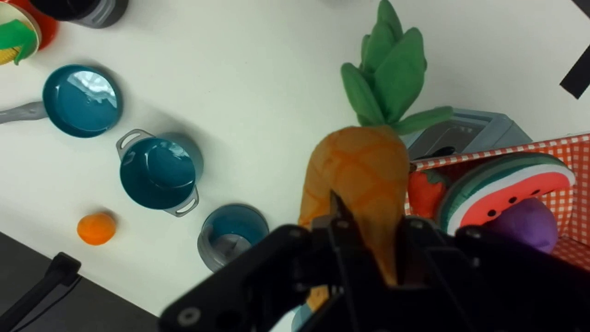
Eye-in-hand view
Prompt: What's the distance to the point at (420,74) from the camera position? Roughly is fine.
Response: Approx. 0.19 m.

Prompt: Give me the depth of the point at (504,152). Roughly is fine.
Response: Approx. 0.32 m.

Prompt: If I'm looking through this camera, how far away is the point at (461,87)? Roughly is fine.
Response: Approx. 0.60 m.

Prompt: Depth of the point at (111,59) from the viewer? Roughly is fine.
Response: Approx. 0.54 m.

